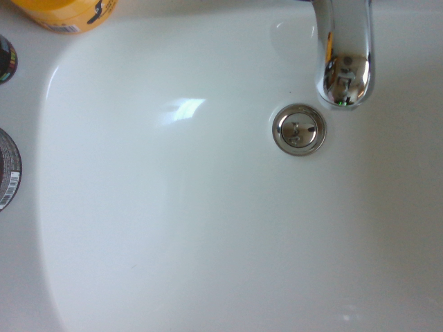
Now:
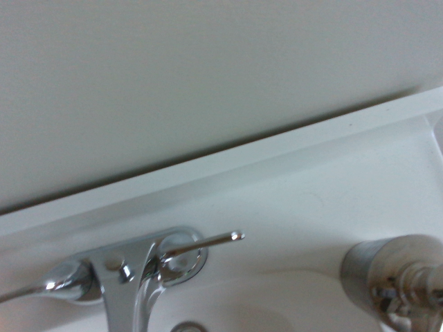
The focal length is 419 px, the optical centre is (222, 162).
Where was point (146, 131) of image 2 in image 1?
out of view
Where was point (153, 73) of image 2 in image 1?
out of view
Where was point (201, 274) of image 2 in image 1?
out of view
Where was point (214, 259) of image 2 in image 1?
out of view
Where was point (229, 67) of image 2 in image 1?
out of view
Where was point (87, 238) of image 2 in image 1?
out of view
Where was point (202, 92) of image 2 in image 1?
out of view
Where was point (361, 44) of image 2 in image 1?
out of view
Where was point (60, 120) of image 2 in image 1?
out of view
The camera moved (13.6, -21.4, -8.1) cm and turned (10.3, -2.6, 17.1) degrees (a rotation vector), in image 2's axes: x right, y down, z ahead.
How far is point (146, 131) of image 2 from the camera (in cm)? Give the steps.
Match in image 1: out of view, so can't triangulate
Depth ≈ 28.1 cm
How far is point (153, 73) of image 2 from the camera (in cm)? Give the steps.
Match in image 1: out of view, so can't triangulate
Depth ≈ 22.2 cm
